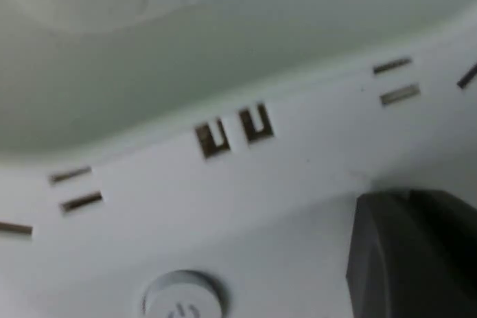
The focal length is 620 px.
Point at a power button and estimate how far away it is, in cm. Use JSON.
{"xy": [182, 303], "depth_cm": 12.2}
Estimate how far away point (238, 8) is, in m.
0.107
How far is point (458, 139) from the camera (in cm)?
12.2
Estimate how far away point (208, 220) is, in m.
0.121
